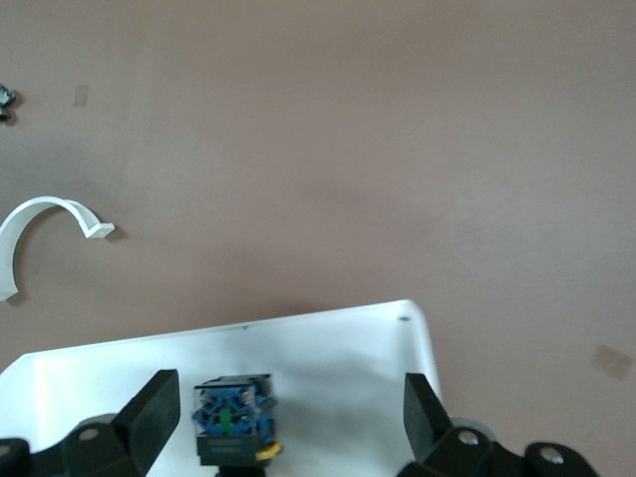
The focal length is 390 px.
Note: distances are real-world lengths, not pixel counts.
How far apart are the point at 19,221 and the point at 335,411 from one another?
1.699ft

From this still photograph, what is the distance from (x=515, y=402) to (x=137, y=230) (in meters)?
0.471

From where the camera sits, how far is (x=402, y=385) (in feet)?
0.683

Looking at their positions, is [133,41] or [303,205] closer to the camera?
[303,205]

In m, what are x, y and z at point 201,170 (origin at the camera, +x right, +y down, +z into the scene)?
(-0.146, -0.085, 0.470)

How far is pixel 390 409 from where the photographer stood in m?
0.210

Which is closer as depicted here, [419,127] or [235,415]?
[235,415]

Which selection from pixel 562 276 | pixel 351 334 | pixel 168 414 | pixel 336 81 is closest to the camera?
pixel 168 414

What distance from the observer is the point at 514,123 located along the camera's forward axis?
1.306ft

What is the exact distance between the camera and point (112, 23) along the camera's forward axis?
0.514m

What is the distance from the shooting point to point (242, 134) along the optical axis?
462 mm

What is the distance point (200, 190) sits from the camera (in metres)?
0.469

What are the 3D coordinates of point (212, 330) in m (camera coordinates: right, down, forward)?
(-0.063, 0.053, 0.225)

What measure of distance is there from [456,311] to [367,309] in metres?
0.223

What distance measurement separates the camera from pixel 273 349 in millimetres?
220

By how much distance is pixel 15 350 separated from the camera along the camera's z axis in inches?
20.14

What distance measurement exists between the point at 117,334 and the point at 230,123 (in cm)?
29.8

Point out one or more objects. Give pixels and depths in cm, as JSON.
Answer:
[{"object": "button", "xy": [235, 417], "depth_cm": 19.2}, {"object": "drawer floor", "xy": [347, 369], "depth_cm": 21.4}]
